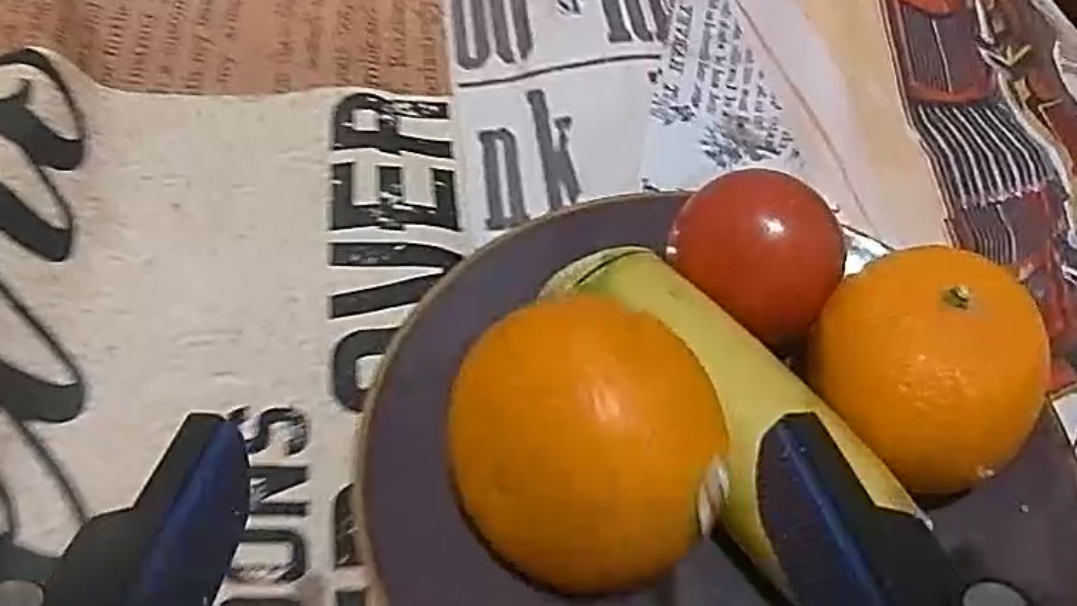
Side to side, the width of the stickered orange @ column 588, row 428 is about 5.8 centimeters.
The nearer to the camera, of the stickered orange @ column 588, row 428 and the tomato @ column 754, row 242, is the stickered orange.
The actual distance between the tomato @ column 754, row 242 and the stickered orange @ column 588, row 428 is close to 8.2 centimeters.
